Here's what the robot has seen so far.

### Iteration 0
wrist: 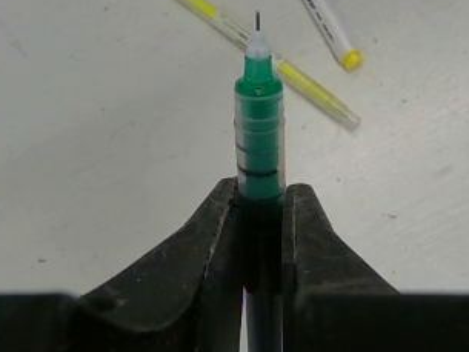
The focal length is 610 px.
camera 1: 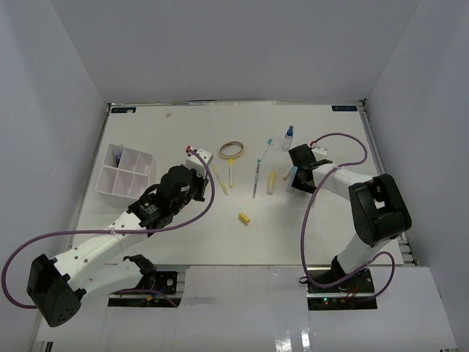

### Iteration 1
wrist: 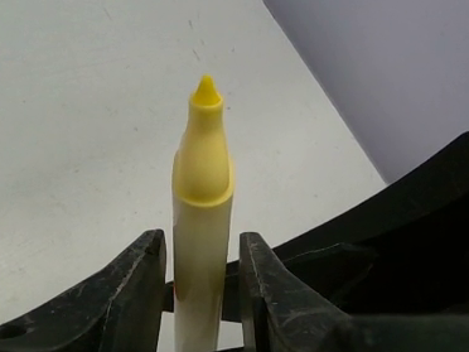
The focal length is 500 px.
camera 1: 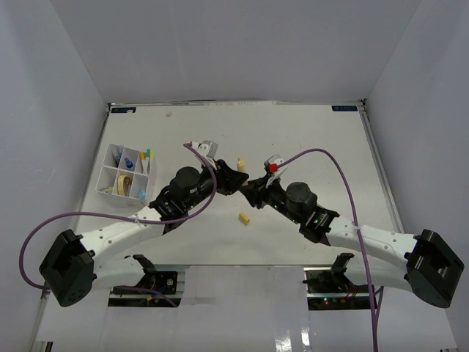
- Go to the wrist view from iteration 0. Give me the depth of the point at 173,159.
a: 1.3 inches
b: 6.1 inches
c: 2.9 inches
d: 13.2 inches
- d
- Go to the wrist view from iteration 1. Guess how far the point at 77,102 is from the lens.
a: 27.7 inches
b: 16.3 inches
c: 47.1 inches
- b
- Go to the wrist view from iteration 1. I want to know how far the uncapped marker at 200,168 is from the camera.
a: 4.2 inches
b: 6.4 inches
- a
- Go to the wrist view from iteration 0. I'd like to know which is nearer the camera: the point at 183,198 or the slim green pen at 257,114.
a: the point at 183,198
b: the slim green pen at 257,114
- b
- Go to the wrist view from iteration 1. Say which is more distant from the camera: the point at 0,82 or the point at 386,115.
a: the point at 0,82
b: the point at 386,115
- b
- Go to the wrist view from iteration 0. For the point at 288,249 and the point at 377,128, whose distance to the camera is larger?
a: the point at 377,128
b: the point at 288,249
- a
